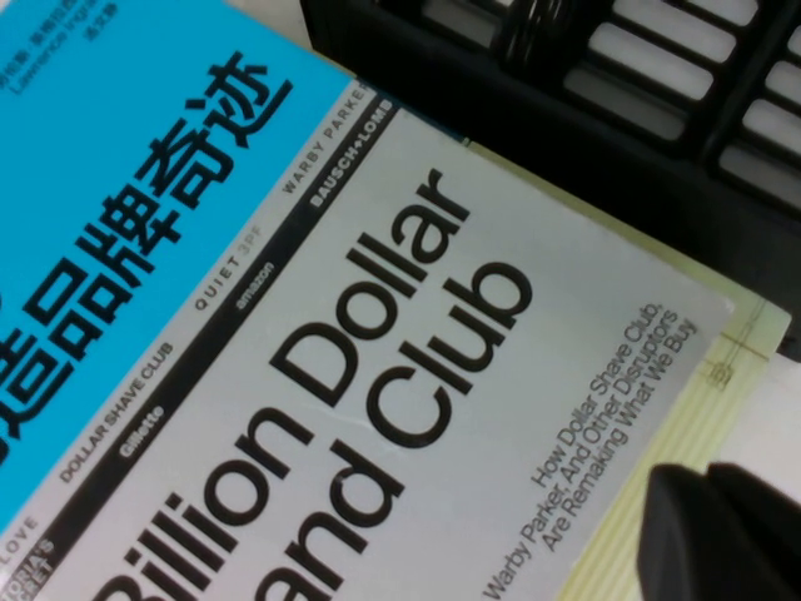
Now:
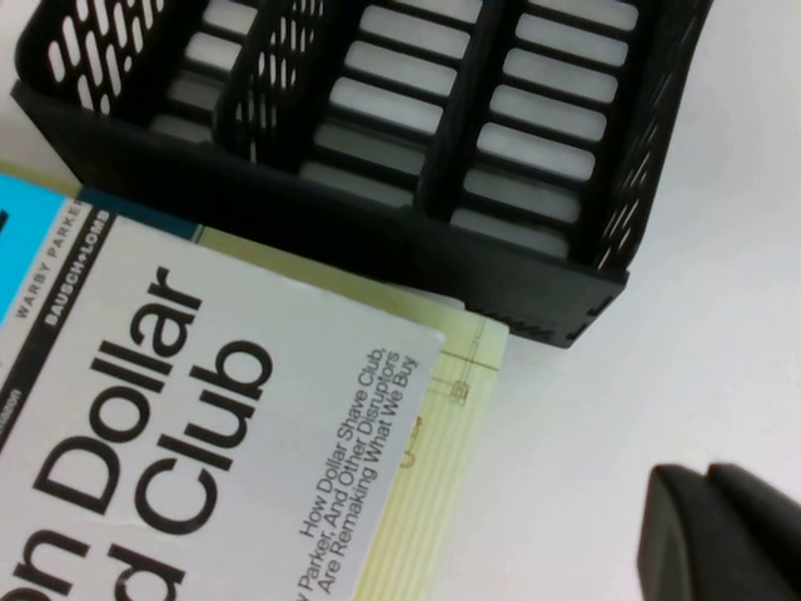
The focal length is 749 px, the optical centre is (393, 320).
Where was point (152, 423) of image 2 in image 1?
[396, 328]
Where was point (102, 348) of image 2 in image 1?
[360, 240]
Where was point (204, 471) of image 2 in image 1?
[441, 389]
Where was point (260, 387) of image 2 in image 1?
[515, 316]
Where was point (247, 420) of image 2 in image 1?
[495, 347]
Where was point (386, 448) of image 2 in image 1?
[642, 414]
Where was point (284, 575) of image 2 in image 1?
[508, 519]
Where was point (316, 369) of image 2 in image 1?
[579, 311]
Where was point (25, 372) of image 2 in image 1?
[282, 247]
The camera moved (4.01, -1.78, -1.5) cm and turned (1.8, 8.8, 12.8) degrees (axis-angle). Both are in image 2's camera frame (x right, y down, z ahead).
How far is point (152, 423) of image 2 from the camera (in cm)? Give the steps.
In image 1: (396, 328)
Lens distortion: small
With the camera's turn undone = (396, 328) rotated by (-1.8, -8.8, -12.8) degrees = (285, 364)
Parallax in x = 285 − 152 = 133 px
Pixels from centre = 285 − 393 = -108 px
Depth = (focal length × move right − pixels from centre × move ahead) ÷ parallax = (749 × 4.01 − (-108) × (-1.5)) ÷ 133 = (3003.49 − 162) ÷ 133 = 2841.49 ÷ 133 = 21.4 cm
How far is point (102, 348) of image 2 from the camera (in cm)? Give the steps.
In image 1: (360, 240)
Lens distortion: small
With the camera's turn undone = (360, 240) rotated by (-1.8, -8.8, -12.8) degrees = (229, 285)
Parallax in x = 229 − 102 = 127 px
Pixels from centre = 229 − 393 = -164 px
Depth = (focal length × move right − pixels from centre × move ahead) ÷ parallax = (749 × 4.01 − (-164) × (-1.5)) ÷ 127 = (3003.49 − 246) ÷ 127 = 2757.49 ÷ 127 = 21.7 cm
